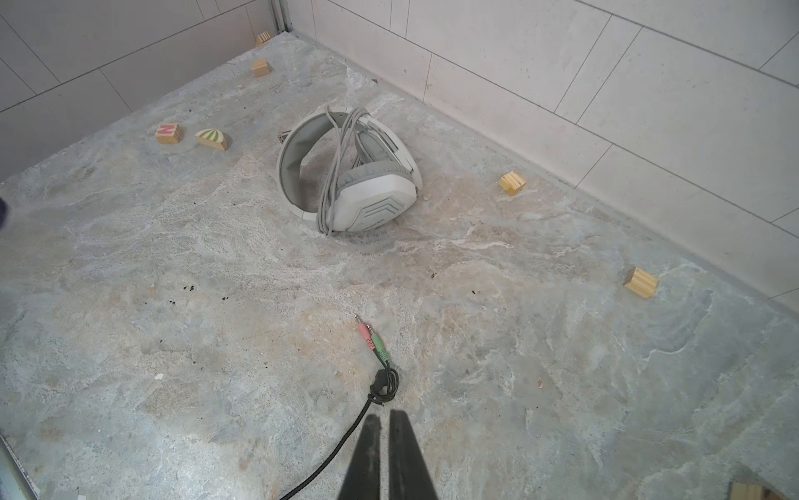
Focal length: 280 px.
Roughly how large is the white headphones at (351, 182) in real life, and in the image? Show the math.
Actual span ≈ 19.3 cm
Edges: (312, 113), (376, 227)
Span in pixels = √((376 − 312)² + (227 − 113)²) = 131 px
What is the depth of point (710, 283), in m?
0.41
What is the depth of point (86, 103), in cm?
49.9
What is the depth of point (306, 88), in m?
0.56
